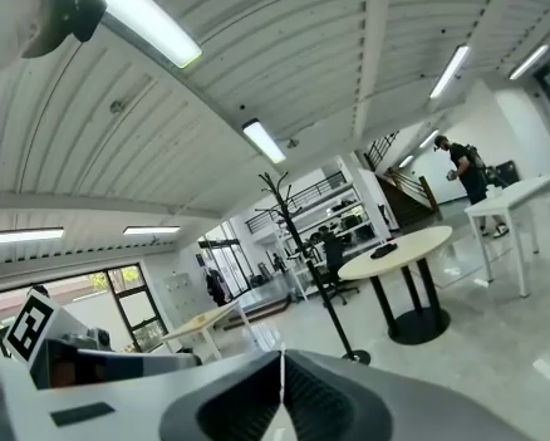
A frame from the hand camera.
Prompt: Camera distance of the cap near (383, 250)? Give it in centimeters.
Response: 134.9

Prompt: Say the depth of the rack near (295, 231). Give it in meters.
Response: 1.444

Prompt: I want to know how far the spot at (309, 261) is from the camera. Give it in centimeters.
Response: 138.7

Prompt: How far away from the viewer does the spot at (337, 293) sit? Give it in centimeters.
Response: 287.6

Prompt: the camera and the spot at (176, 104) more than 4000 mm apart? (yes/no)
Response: no

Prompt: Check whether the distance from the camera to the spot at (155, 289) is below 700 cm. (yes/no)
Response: yes

